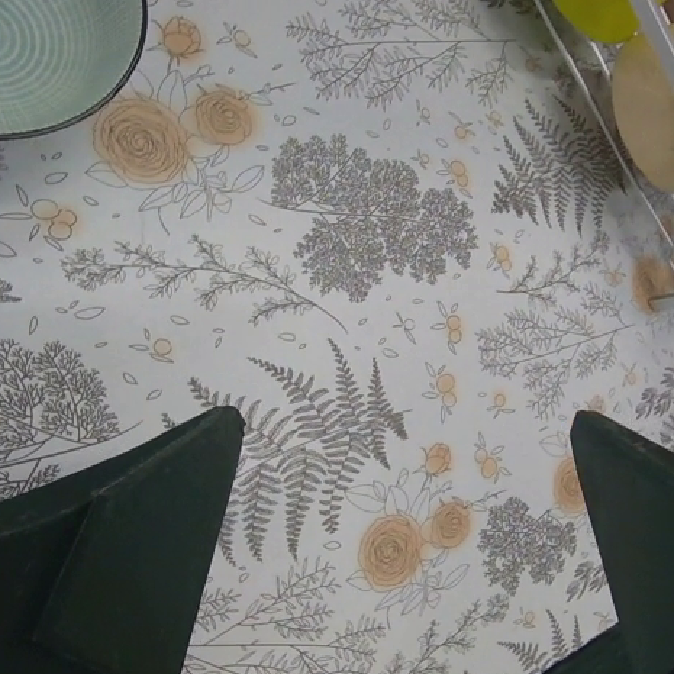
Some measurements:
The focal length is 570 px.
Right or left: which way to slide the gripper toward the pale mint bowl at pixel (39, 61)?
That's left.
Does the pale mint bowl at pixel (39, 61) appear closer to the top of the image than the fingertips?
Yes.
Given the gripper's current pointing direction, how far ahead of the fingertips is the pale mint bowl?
About 14.6 centimeters, forward only.
